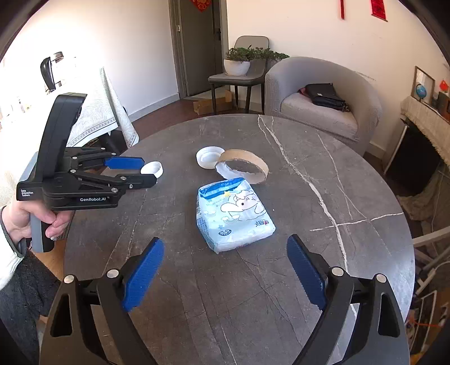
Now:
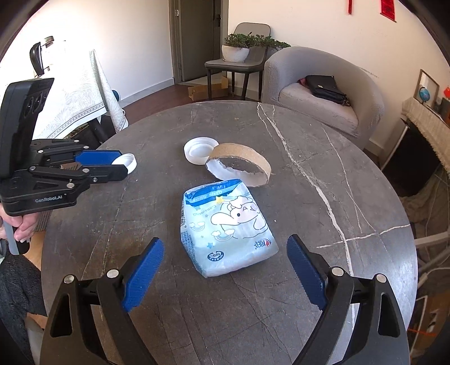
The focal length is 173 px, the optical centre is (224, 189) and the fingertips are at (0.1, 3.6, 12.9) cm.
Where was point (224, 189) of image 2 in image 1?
[230, 186]
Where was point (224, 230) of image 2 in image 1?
[231, 216]
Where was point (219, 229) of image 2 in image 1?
[227, 215]
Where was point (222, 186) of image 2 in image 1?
[228, 183]
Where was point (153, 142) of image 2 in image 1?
[168, 152]
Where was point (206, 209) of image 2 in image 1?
[216, 201]
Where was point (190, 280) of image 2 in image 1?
[204, 257]
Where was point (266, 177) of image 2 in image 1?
[264, 175]
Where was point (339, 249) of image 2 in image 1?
[330, 232]
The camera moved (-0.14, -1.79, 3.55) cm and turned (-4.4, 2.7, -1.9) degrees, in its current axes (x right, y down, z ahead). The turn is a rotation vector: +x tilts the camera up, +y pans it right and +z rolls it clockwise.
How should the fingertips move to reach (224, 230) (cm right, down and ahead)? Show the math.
In image 1: (231, 216)
Lens distortion: small
With the camera's turn undone = (231, 216) rotated by (4.4, -2.7, 1.9) degrees = (222, 203)
Disparity in y = 203 − 230 = -27 px
Pixels from centre = 203 − 189 = 14 px
Depth = (focal length × move down − pixels from centre × move ahead) / disparity = (173 × (-1.79) − 14 × 3.55) / (-27) = (-309.67 − 49.7) / (-27) = -359.37 / (-27) = 13.3 cm
Right of the camera = (x − centre x) × depth / focal length = (224 − 224) × 13.3 / 173 = 0.0 cm
Down from the camera = (y − centre y) × depth / focal length = (230 − 189) × 13.3 / 173 = 3.2 cm
Offset = (right, down, depth) − fingertips = (0.0, 3.2, 13.3) − (0.1, 3.6, 12.9) = (-0.1, -0.4, 0.4) cm
Would the fingertips close on that exact spot? yes
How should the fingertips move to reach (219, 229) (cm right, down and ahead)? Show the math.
In image 1: (227, 215)
Lens distortion: small
With the camera's turn undone = (227, 215) rotated by (4.4, -2.7, 1.9) degrees = (218, 202)
Disparity in y = 202 − 229 = -27 px
Pixels from centre = 202 − 189 = 13 px
Depth = (focal length × move down − pixels from centre × move ahead) / disparity = (173 × (-1.79) − 13 × 3.55) / (-27) = (-309.67 − 46.15) / (-27) = -355.82 / (-27) = 13.2 cm
Right of the camera = (x − centre x) × depth / focal length = (219 − 224) × 13.2 / 173 = -0.4 cm
Down from the camera = (y − centre y) × depth / focal length = (229 − 189) × 13.2 / 173 = 3.1 cm
Offset = (right, down, depth) − fingertips = (-0.4, 3.1, 13.2) − (0.1, 3.6, 12.9) = (-0.5, -0.5, 0.3) cm
Would the fingertips close on that exact spot? yes
